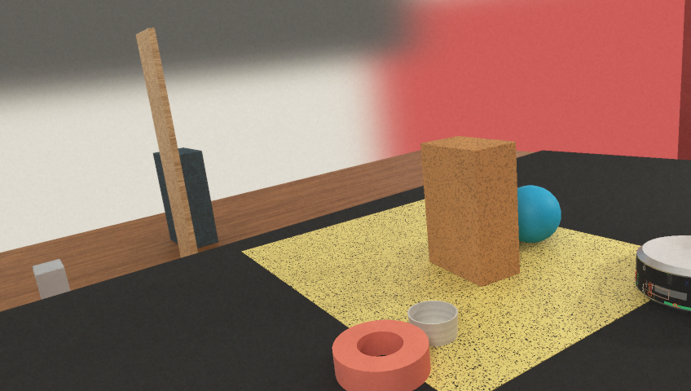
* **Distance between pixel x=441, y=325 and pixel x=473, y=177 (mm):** 135
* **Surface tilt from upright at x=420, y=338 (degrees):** 90
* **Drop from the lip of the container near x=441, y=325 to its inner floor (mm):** 15
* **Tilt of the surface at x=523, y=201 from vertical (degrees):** 42
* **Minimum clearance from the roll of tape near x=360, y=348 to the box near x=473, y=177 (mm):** 113
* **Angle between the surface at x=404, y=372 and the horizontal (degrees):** 90
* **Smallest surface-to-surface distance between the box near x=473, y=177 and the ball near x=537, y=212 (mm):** 40
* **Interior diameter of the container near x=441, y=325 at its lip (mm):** 35
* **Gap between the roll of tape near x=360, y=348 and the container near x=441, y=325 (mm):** 5
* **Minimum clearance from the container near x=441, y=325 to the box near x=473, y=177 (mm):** 71
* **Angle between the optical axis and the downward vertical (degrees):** 76
